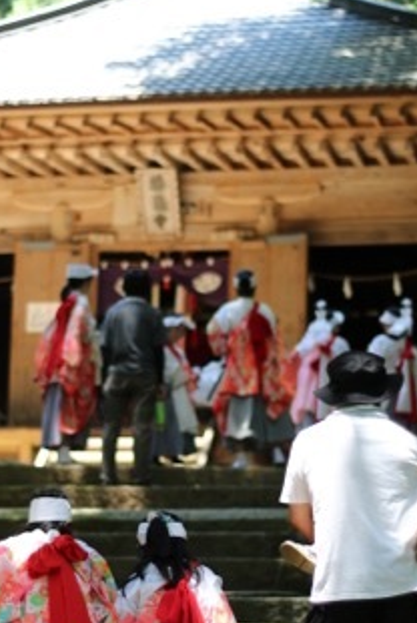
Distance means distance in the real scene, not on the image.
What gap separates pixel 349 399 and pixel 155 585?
97 cm

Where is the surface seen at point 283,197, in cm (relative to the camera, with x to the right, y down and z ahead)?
(78, -119, 1537)

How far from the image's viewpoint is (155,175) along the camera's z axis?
1515cm

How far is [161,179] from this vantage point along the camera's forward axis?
49.8 ft

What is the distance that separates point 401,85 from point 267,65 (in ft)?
7.95

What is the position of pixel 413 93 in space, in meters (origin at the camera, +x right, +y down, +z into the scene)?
(1.83, -1.95, 13.25)

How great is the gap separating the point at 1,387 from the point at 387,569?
51.4 feet

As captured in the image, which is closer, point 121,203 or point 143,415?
point 143,415

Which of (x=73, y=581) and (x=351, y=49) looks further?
(x=351, y=49)

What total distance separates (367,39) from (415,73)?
2178mm

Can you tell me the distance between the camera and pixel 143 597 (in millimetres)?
5218

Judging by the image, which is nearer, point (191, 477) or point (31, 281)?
point (191, 477)

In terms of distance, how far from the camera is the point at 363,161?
15037mm

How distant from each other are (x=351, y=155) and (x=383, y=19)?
3.31 m

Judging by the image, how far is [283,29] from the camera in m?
17.3

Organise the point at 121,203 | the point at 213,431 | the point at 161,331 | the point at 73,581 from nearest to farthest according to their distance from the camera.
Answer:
the point at 73,581
the point at 161,331
the point at 213,431
the point at 121,203

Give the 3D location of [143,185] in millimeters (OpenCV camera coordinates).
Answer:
(-674, -1301, 15199)

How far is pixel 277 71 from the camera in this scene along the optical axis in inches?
592

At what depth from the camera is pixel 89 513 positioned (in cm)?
962

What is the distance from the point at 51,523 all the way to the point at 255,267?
9963mm

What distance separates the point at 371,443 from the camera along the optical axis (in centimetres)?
508

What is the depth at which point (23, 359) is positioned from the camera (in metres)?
15.4

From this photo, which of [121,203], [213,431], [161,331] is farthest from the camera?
[121,203]
